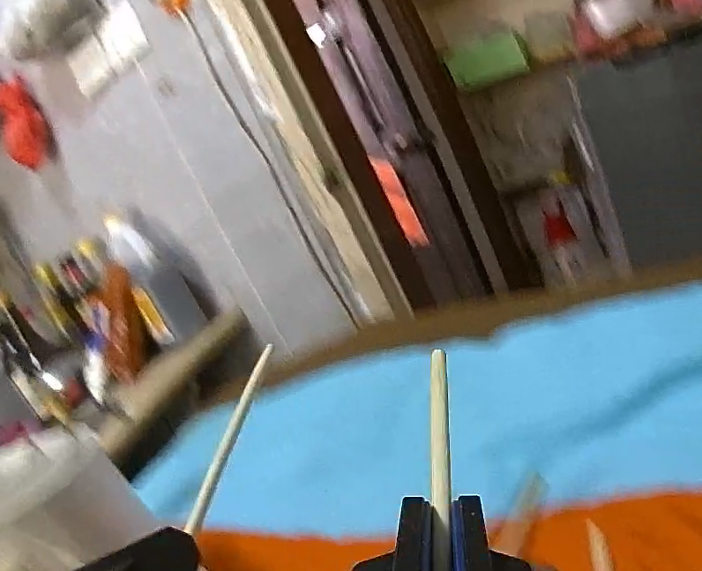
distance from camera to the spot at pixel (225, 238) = 85.4cm.
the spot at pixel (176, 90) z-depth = 76.8cm.
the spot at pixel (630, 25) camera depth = 101.5cm.
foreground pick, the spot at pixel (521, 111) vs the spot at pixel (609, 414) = The spot at pixel (609, 414).
